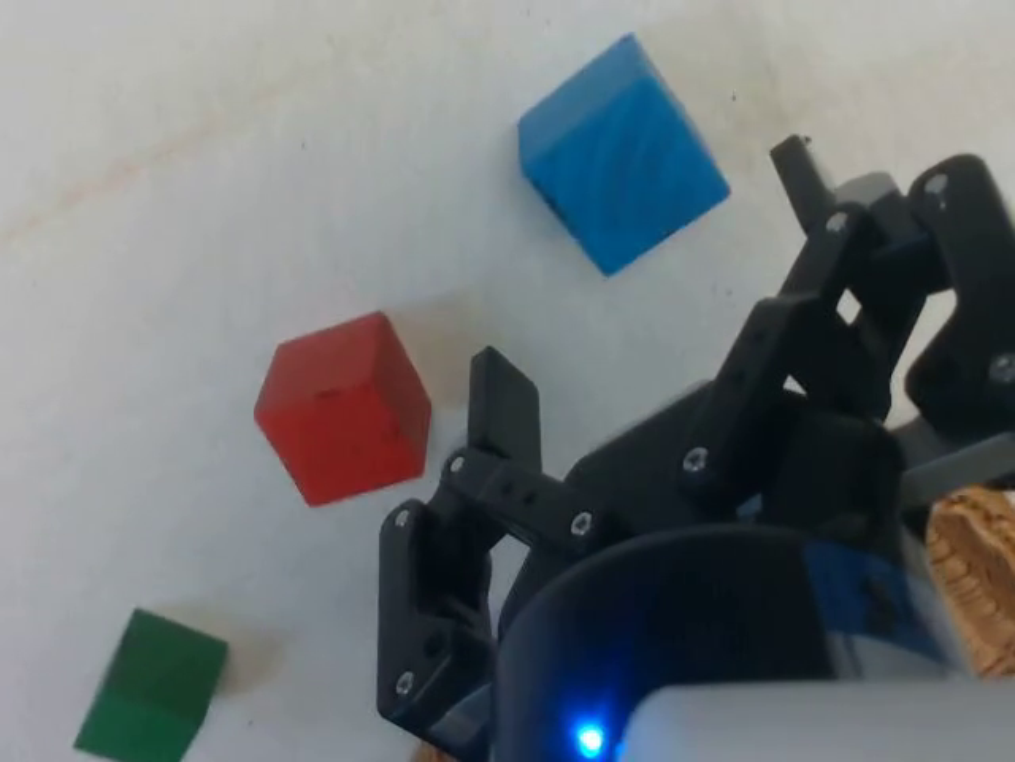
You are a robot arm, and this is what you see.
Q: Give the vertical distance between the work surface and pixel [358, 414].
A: Pixel [358, 414] is 2.0 inches above the work surface.
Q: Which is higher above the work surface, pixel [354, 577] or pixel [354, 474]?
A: The one that's higher is pixel [354, 474].
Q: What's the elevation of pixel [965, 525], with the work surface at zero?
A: Relative to the work surface, the height of pixel [965, 525] is 0.9 inches.
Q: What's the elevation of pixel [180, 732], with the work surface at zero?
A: Relative to the work surface, the height of pixel [180, 732] is 2.0 inches.
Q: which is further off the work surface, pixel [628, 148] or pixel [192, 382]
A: Of pixel [628, 148] and pixel [192, 382], pixel [628, 148] is higher.
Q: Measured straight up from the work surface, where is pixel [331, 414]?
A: Relative to the work surface, the height of pixel [331, 414] is 2.0 inches.
